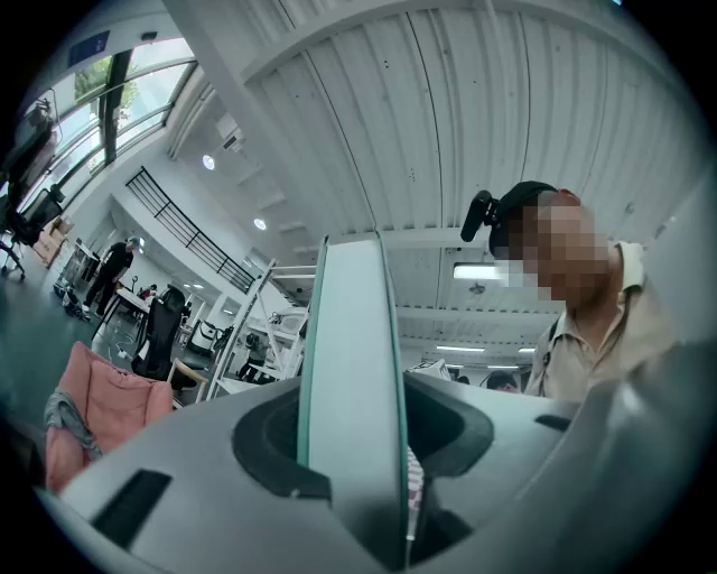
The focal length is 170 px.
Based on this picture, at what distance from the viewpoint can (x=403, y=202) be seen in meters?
1.592

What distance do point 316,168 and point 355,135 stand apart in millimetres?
520

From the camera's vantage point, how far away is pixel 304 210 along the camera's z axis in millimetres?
1677

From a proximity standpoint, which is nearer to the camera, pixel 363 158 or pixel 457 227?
pixel 363 158

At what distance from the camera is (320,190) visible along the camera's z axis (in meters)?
1.656

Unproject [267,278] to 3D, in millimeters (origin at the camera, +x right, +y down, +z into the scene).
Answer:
(-756, -73, 1285)

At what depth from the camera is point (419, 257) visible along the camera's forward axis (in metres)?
2.210

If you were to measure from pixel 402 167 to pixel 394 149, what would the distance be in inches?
6.89

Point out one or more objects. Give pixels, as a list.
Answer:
- chair (95, 409)
- book (347, 381)

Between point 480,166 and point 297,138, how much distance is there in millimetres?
1621

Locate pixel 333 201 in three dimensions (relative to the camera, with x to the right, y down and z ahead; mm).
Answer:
(-297, -981, 1785)

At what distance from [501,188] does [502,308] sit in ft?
8.149

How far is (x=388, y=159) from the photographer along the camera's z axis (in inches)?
49.91

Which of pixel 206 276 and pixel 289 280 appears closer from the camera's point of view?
pixel 289 280

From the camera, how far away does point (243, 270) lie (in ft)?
21.497

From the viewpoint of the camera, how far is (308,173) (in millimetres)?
1461

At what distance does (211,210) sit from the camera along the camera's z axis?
490.4cm

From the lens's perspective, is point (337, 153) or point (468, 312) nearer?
point (337, 153)
